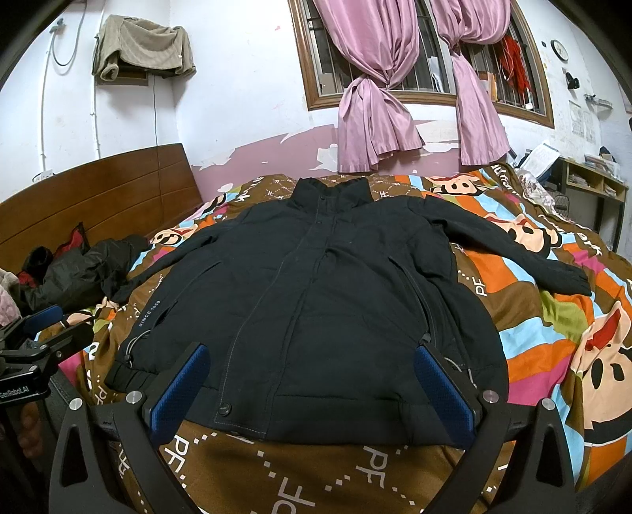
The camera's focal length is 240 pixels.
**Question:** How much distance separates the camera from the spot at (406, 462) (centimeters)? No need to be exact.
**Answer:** 13 cm, roughly.

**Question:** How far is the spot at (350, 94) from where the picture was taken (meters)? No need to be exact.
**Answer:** About 1.06 m.

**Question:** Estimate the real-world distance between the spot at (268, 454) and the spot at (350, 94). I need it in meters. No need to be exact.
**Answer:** About 1.47 m apart.

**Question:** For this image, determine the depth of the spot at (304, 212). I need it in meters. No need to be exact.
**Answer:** 0.64 m or so.

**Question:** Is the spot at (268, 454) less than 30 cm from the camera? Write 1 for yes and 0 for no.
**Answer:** 1

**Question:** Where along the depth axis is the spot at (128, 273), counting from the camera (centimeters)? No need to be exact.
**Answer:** 60 cm.

